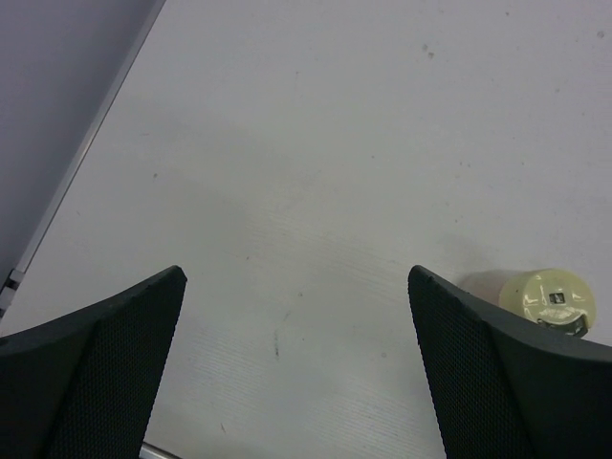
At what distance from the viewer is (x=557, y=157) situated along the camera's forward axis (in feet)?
1.192

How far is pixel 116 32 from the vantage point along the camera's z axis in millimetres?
420

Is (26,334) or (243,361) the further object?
(243,361)

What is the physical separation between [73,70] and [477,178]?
432 mm

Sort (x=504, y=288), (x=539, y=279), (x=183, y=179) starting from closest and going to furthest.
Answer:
(x=539, y=279)
(x=504, y=288)
(x=183, y=179)

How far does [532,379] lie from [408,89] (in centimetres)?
36.3

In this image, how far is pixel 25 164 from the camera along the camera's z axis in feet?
1.228

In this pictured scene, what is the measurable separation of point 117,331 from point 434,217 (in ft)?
1.026

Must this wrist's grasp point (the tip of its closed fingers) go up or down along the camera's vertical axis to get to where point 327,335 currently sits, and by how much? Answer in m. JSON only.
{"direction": "down", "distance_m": 0.069}

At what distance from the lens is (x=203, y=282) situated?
0.354 meters

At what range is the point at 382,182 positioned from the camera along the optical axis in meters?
0.366

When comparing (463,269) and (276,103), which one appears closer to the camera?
(463,269)

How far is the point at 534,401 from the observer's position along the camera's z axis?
71mm

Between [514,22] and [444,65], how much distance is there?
0.307 ft

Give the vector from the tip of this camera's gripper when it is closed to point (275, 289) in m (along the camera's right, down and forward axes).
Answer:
(-0.026, 0.029, 0.202)

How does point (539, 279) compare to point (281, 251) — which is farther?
point (281, 251)

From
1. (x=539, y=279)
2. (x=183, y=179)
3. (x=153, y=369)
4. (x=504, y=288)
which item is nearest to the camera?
(x=153, y=369)

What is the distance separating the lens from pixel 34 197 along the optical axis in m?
0.389

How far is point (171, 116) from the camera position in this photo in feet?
1.280

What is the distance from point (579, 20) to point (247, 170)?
0.386 m

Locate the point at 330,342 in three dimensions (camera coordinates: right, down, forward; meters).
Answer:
(0.017, 0.100, 0.339)

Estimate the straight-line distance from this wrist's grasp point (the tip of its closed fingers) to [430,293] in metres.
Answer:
0.053

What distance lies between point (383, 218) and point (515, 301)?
14.4 centimetres

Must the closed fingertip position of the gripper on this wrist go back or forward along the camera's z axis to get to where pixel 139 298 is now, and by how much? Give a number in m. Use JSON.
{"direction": "back", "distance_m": 0.038}

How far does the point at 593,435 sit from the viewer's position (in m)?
0.061

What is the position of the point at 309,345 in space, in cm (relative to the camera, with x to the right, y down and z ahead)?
(-0.3, 10.3, 33.9)

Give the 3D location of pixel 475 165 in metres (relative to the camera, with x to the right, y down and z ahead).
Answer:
(0.161, -0.066, 0.365)
